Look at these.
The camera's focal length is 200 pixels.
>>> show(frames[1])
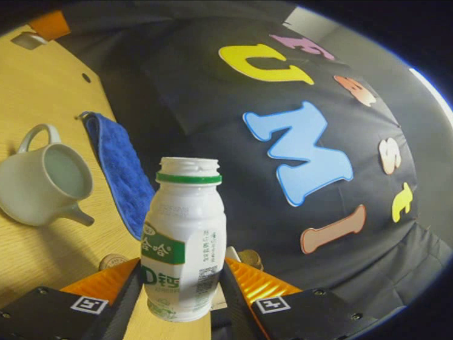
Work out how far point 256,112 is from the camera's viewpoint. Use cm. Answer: 64.3cm
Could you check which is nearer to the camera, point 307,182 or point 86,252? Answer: point 86,252
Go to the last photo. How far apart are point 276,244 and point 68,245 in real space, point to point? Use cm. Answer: 54.1cm
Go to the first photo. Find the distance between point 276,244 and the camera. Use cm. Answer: 55.4cm
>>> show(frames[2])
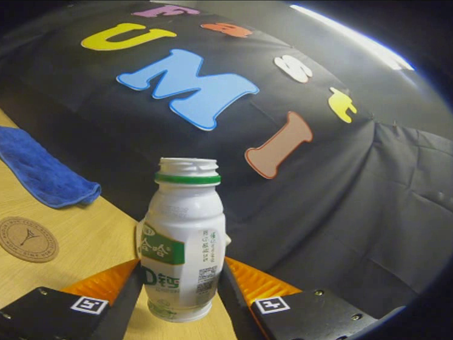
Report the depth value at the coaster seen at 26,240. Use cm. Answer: 13.6cm
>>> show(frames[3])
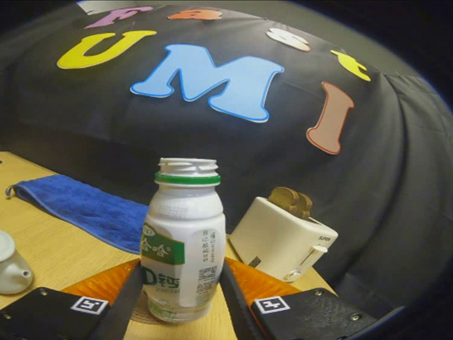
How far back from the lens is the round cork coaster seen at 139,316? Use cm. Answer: 13.8cm
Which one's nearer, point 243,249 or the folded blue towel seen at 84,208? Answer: the folded blue towel seen at 84,208
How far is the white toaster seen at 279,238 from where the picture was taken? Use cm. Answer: 32.7cm
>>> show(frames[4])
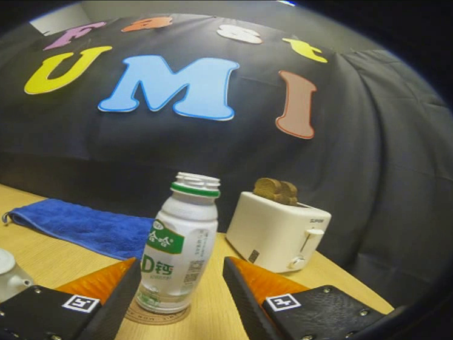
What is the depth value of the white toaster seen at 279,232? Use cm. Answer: 32.3cm
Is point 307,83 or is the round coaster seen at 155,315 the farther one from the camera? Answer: point 307,83
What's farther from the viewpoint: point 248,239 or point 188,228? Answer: point 248,239
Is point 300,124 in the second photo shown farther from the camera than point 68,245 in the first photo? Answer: yes
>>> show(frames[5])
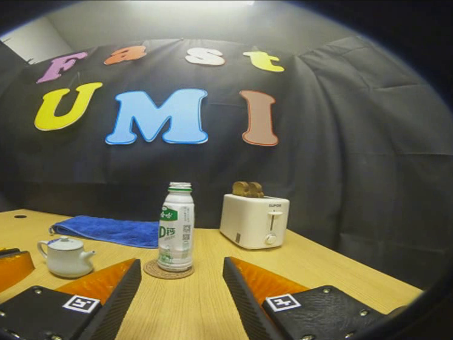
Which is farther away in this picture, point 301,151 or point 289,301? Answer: point 301,151
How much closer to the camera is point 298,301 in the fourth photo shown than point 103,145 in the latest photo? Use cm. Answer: 57.1cm
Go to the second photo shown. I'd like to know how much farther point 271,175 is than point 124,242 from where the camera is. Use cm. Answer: 25.5cm
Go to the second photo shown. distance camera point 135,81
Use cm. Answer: 53.1cm
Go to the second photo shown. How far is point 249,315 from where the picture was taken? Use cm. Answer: 6.8cm
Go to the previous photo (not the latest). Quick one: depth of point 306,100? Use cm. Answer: 57.0cm
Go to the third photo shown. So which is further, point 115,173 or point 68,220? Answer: point 115,173
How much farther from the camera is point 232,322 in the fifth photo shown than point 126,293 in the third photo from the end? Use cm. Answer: 8.4cm
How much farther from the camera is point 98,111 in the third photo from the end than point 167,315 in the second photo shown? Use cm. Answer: 38.6cm
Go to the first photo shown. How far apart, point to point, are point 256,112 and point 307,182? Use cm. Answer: 29.4cm
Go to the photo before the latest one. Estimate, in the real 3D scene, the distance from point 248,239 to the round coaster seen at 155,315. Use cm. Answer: 26.3cm
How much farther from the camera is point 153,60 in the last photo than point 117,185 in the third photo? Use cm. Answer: 21.5cm
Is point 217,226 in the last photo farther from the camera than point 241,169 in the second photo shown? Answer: yes
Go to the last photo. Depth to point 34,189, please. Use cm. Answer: 55.6cm
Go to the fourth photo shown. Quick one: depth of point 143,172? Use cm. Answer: 50.9cm
